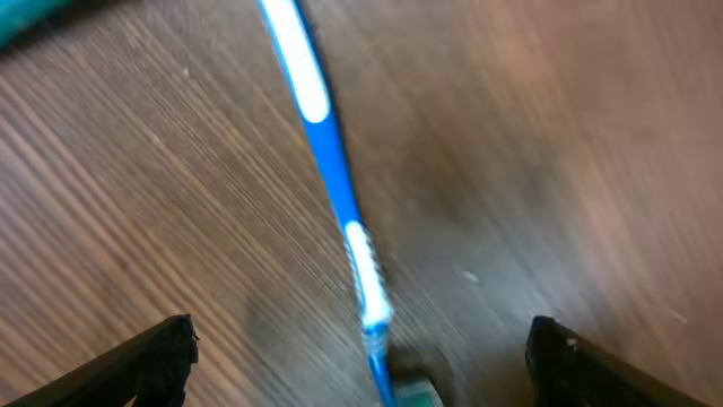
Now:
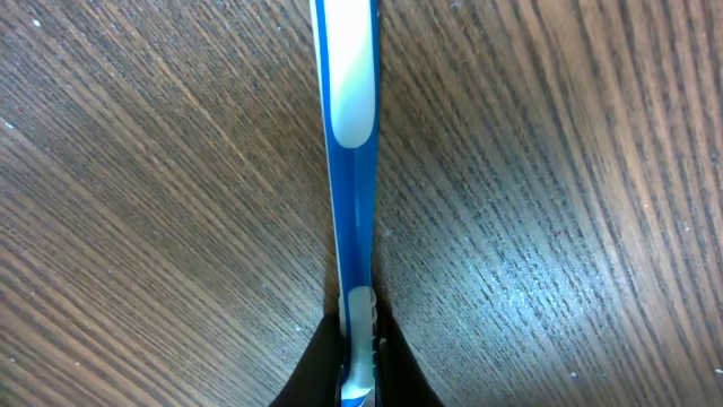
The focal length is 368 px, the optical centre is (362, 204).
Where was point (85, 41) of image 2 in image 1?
[213, 83]
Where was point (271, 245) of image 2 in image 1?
[324, 218]
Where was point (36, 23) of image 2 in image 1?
[186, 74]
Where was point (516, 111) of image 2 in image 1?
[487, 113]
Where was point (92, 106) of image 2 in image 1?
[211, 124]
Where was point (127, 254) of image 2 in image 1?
[221, 229]
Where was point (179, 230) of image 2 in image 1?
[259, 208]
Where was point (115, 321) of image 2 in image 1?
[206, 285]
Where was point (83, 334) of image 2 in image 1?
[181, 297]
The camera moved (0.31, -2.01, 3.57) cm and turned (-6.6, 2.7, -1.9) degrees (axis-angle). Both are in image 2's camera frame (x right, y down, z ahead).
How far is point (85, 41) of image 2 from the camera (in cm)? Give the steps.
Match in image 1: (213, 83)
Lens distortion: small
Without the rotation = (213, 83) rotated by (6.6, -2.7, 1.9) degrees = (190, 25)
Shift in x = 190 - 85 = 105 px
Pixels from centre = 190 - 362 = -172 px
Depth = (focal length * move right - pixels from centre * move ahead) / shift = (368 * 0.31 - (-172) * 3.57) / 105 = (114.08 - (-614.04)) / 105 = 728.12 / 105 = 6.9 cm
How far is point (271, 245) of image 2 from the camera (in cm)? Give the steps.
Match in image 1: (324, 218)
Lens distortion: small
Without the rotation = (324, 218) rotated by (6.6, -2.7, 1.9) degrees = (307, 174)
Shift in y = 174 - 245 = -71 px
Pixels from centre = 174 - 204 = -30 px
Depth = (focal length * move down - pixels from centre * move ahead) / shift = (368 * (-2.01) - (-30) * 3.57) / (-71) = (-739.68 - (-107.1)) / (-71) = -632.58 / (-71) = 8.9 cm
